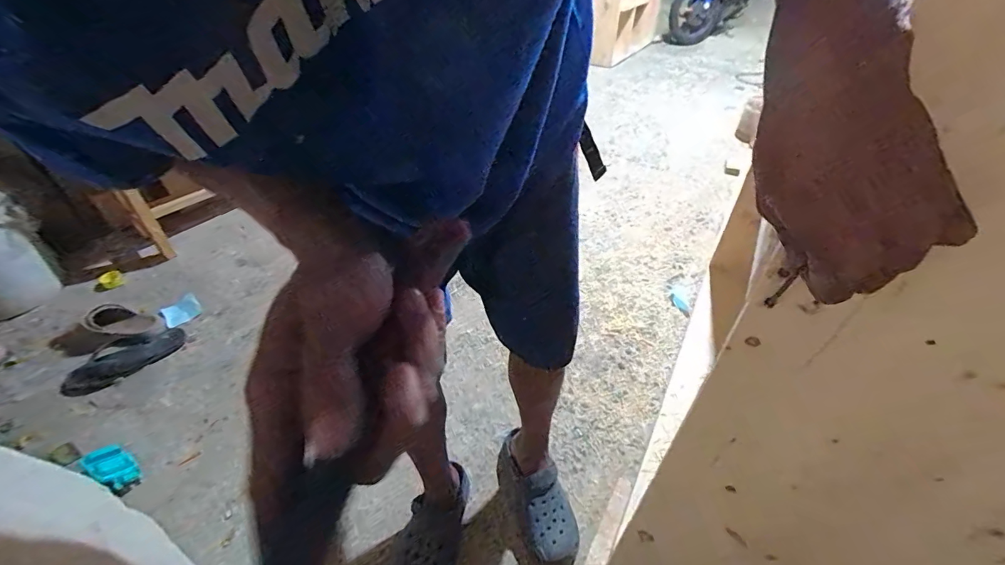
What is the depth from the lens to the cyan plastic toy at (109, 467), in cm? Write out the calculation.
Opposite edges: (90, 451), (139, 483)
Real span across the view ≈ 13.0 cm
Span in pixels = sqrt((139 - 90)^2 + (483 - 451)^2) = 59 px
Focal length ≈ 430 px
Depth = focal length * real span / span in pixels = 430 * 13.0 / 59 = 94.7 cm
